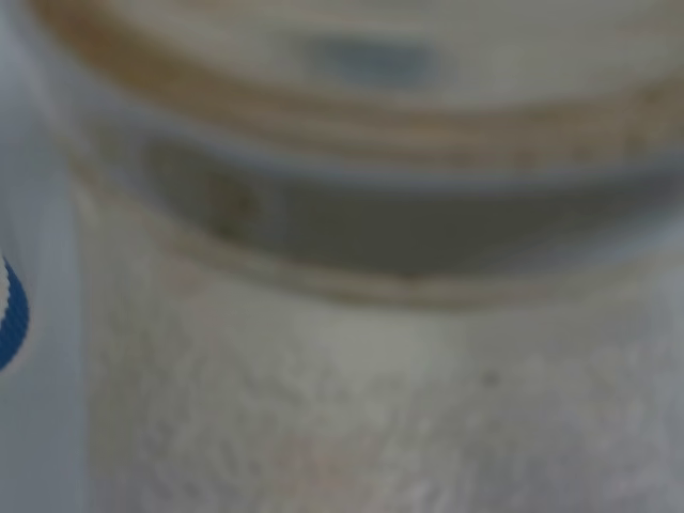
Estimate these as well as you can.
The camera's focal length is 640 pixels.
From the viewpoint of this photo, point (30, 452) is 9 centimeters away.
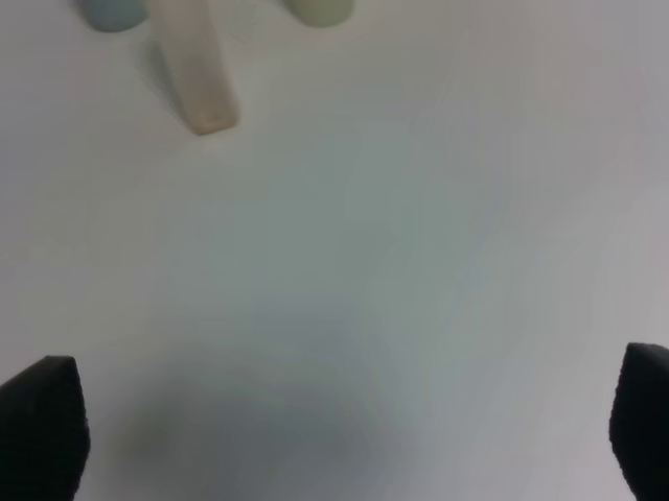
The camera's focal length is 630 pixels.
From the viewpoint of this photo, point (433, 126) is 44 centimeters away.
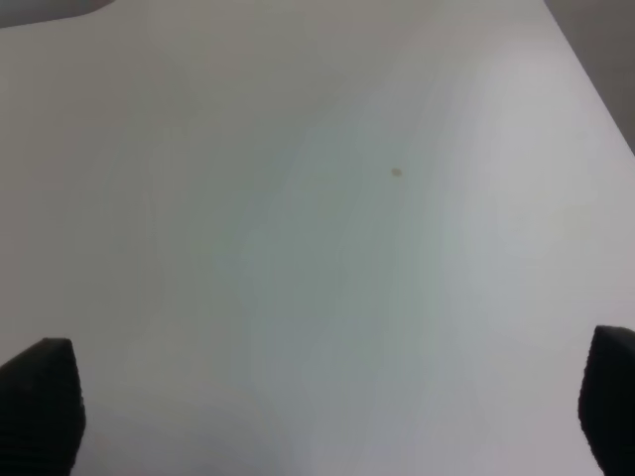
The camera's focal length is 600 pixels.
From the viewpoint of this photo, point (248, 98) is 47 centimeters away.
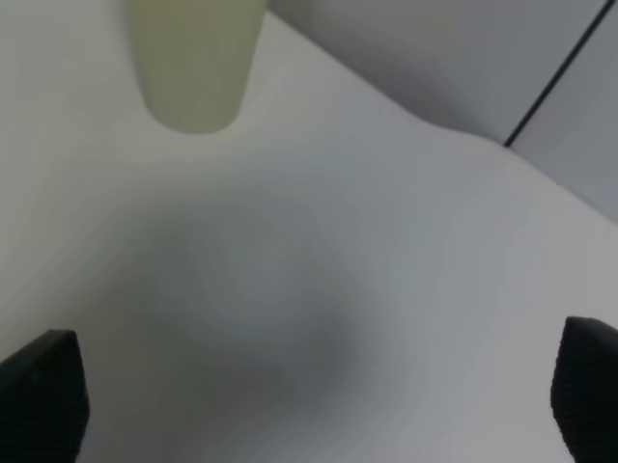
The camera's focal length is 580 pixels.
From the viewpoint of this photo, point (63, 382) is 11 centimeters away.
